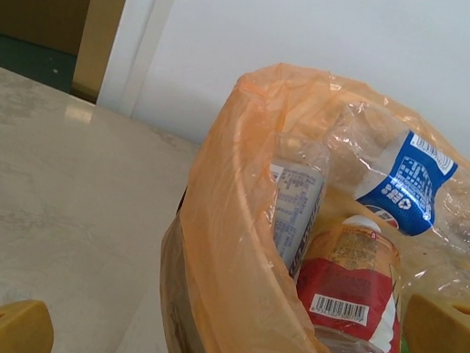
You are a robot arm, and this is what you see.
If the screen darkens row by row starting at the top, which of the red-label bottle at [352, 281] or the blue-label bottle at [403, 185] goes dark first? The blue-label bottle
In image coordinates where y increases downward, which object has the smaller y value: the red-label bottle at [352, 281] or the blue-label bottle at [403, 185]? The blue-label bottle
Which way do you tap the grey-label bottle at [298, 212], left or right in this view, to open the gap between it and the blue-label bottle at [403, 185]? Left
Hand placement for shoving the blue-label bottle at [403, 185] toward the gripper: left or right side of it, from the camera's view? Right
Should a centred tool travel towards or away from the right side of the frame to grab the red-label bottle at [352, 281]? Towards
